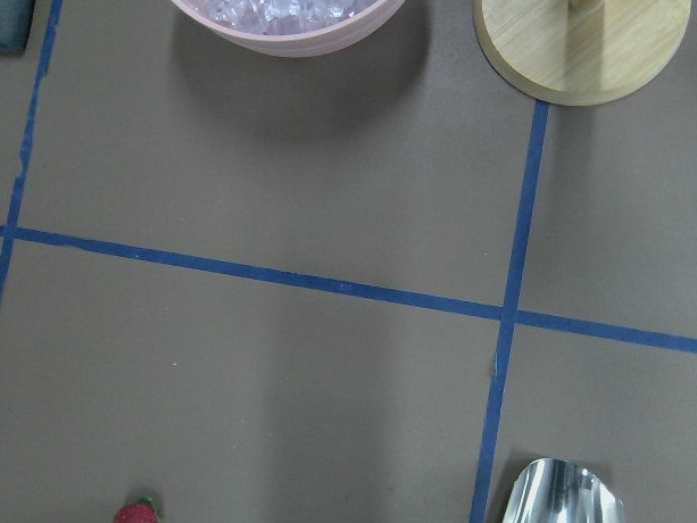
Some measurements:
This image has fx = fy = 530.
<question>From this vantage point, how far off is pixel (578, 25)?</question>
<answer>37.0 centimeters</answer>
<question>Tell me how far into the scene pixel (84, 140) sits, measured from the camera.</question>
<answer>42.7 centimeters</answer>
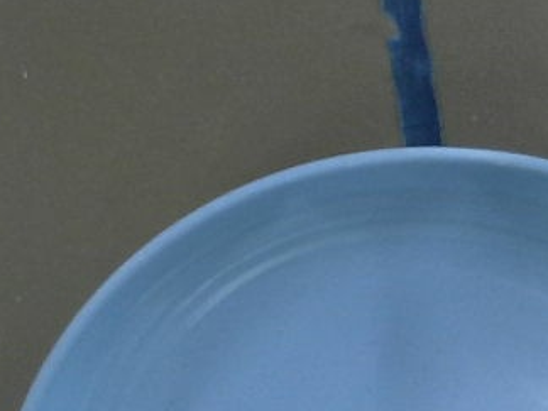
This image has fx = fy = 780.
<question>From this vantage point, how far off is pixel (83, 325)?</question>
<answer>17.8 centimeters</answer>
<question>Tell me how far into the scene pixel (366, 202) sits, measured from the camera.</question>
<answer>18.0 centimeters</answer>
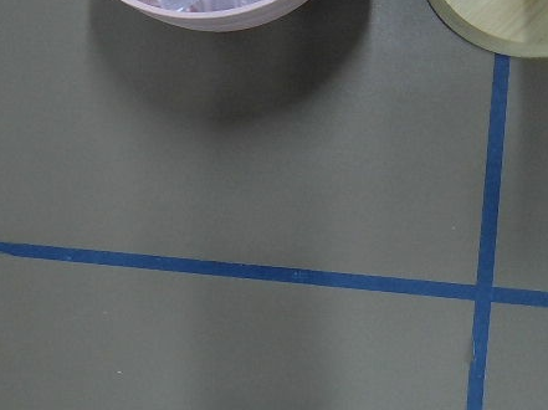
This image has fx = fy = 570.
<question>From this vantage point, how far off is pixel (16, 44)?</question>
<answer>43.2 centimeters</answer>
<question>Tell me how far into the scene pixel (189, 230) sits, measured from the camera.</question>
<answer>40.3 centimeters</answer>
